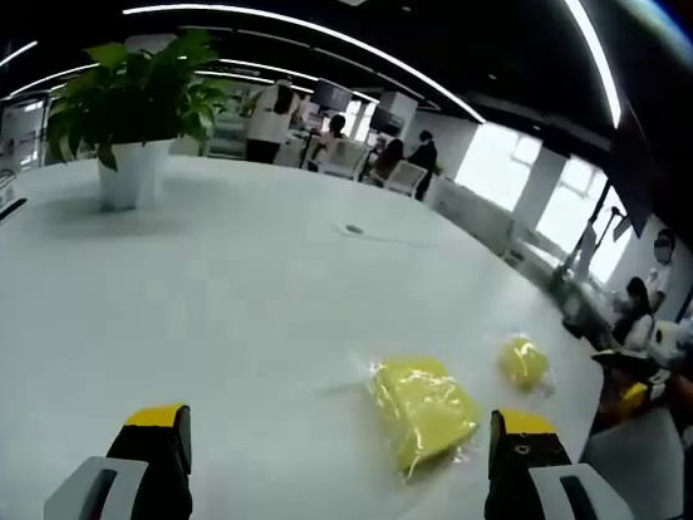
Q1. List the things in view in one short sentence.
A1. In view are a white table, two plastic-wrapped yellow items, a potted plant, gripper fingers, people, chairs, monitors, windows and ceiling lights.

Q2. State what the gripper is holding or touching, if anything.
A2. The gripper isn't holding anything; its fingers are open and apart.

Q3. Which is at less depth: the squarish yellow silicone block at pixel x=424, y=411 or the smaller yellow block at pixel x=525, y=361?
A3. The squarish yellow silicone block

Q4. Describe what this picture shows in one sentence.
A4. Two yellow-tipped gripper fingers are over a white table with two yellow items in clear plastic wrap and a potted plant on it, while people sit and stand in an office in the background.

